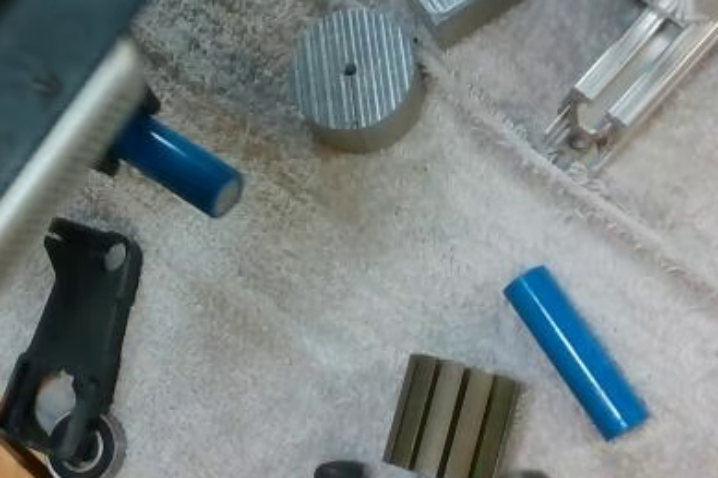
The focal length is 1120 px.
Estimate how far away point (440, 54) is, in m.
0.45
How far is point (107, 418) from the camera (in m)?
0.45
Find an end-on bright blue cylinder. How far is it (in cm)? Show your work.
Location: (172, 161)
Edges: (166, 188), (195, 143)
Span in the image = √((195 - 166)² + (188 - 143)²) = 54 px
Real span ≈ 1.8 cm
Distance = focal length × real span / span in the image = 1120 × 1.8 / 54 = 37.3 cm
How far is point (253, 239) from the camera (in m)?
0.46
